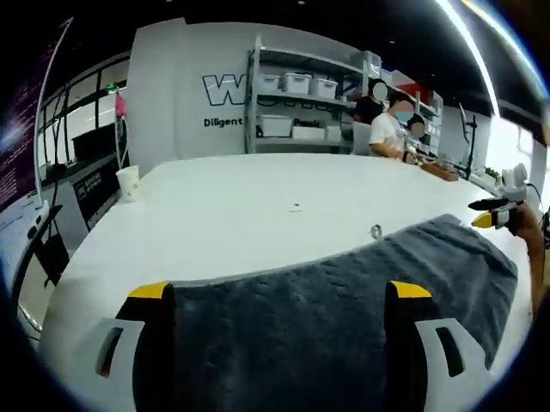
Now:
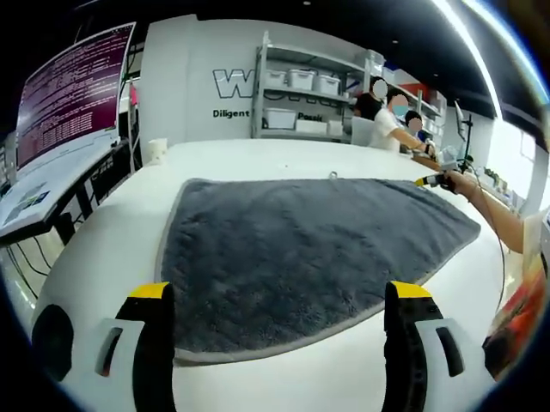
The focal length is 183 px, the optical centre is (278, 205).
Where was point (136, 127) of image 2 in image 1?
[123, 139]
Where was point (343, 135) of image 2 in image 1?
[341, 140]
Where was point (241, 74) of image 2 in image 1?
[233, 79]
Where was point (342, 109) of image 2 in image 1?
[339, 113]
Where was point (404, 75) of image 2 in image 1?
[400, 76]
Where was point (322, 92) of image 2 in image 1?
[319, 96]
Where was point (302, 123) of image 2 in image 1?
[299, 129]
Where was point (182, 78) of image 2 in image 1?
[170, 86]
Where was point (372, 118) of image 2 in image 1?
[371, 123]
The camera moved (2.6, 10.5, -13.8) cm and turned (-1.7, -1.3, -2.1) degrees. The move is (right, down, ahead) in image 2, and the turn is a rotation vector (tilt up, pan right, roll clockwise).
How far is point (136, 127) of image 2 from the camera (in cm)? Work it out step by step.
In image 1: (123, 139)
Lens distortion: too large to triangulate
Depth by eye ≈ 169.6 cm
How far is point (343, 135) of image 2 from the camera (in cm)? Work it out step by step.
In image 1: (341, 140)
Lens distortion: too large to triangulate
Depth by eye ≈ 248.4 cm
